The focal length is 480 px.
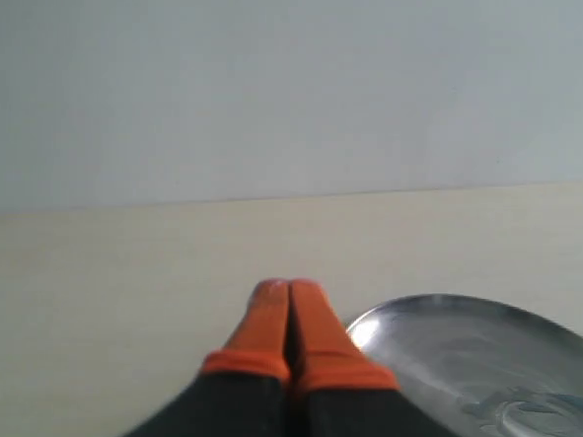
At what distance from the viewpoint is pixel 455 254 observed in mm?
598

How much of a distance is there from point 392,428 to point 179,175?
63.5 centimetres

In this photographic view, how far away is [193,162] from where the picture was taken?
2.186 ft

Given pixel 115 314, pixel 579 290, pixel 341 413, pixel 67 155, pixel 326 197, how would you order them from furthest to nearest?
pixel 326 197
pixel 67 155
pixel 579 290
pixel 115 314
pixel 341 413

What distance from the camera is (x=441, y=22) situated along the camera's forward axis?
25.01 inches

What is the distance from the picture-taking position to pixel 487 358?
0.443m

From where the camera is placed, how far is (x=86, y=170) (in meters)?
0.644

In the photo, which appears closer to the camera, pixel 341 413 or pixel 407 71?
pixel 341 413

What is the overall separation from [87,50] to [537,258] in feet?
1.945

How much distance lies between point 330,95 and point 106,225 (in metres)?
0.347

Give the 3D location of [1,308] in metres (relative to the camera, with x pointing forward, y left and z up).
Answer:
(0.490, 0.288, -0.088)

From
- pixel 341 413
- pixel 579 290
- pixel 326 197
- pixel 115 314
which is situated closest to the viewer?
pixel 341 413

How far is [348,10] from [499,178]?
366 millimetres

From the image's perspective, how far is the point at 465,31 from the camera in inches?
25.47

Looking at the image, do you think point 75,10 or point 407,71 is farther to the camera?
point 407,71

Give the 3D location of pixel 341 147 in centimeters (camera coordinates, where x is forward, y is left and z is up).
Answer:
(69.7, -7.3, 10.3)

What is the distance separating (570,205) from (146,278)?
604 mm

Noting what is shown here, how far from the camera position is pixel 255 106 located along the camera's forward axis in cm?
64.3

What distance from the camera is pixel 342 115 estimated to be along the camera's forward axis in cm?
67.3

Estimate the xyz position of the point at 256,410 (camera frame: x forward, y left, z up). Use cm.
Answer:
(6.8, 0.5, -2.6)

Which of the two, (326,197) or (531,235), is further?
(326,197)

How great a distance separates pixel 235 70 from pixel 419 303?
1.186 ft

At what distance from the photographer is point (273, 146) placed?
2.219ft
